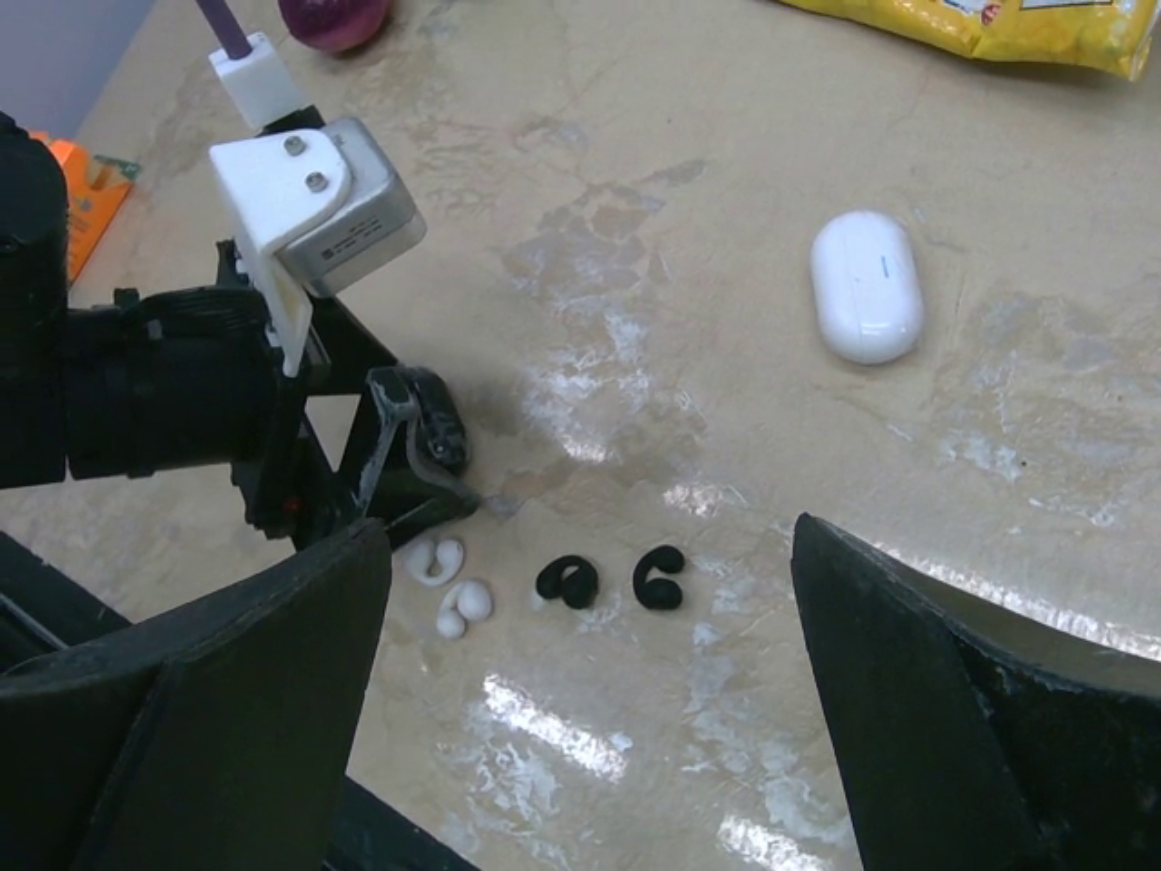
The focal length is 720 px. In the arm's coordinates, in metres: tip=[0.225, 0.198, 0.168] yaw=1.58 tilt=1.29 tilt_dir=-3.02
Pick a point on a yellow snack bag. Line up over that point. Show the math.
Yellow snack bag: at (1054, 31)
Spot straight below the gripper: (740, 631)
Error right in the picture: about 0.149 m
Error up in the picture: about 0.212 m
Picture right, in the arm's axes = (cos(yaw), sin(yaw)) = (cos(1.58), sin(1.58)) = (-0.009, 1.000)
Picture up, in the arm's axes = (-sin(yaw), cos(yaw)) = (-1.000, -0.009)
Move = error right * picture right + error up * picture up = 0.149 * (-0.009, 1.000) + 0.212 * (-1.000, -0.009) = (-0.213, 0.147) m
New position = tip + move = (0.225, 0.198) + (-0.213, 0.147) = (0.012, 0.345) m
Distance to move = sqrt((-0.213)^2 + 0.147^2) = 0.259 m
Lined up before moving (within 0.02 m)? 0.259 >= 0.02, so no
